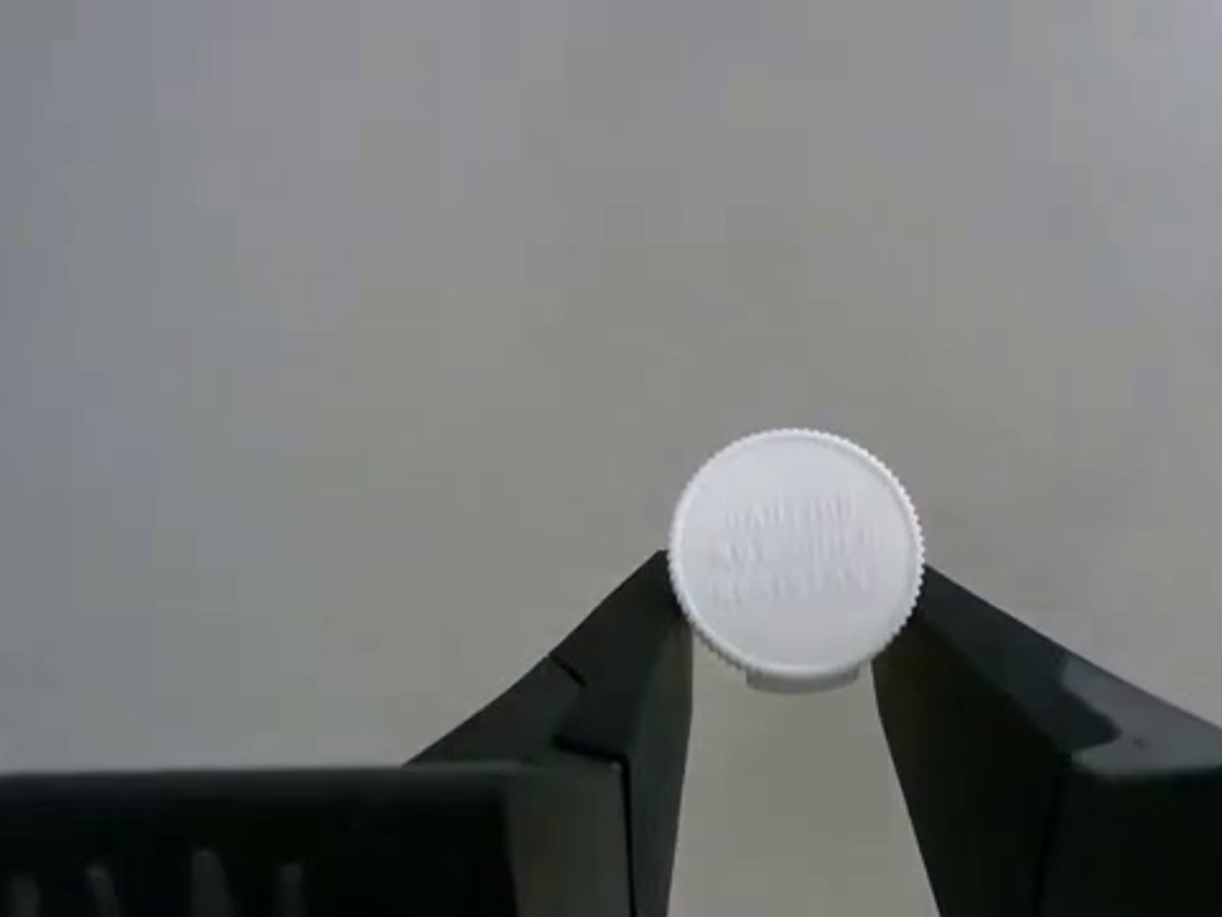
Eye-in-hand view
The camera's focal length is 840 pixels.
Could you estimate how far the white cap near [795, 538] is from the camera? 84 millimeters
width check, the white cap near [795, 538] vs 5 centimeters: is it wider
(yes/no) no
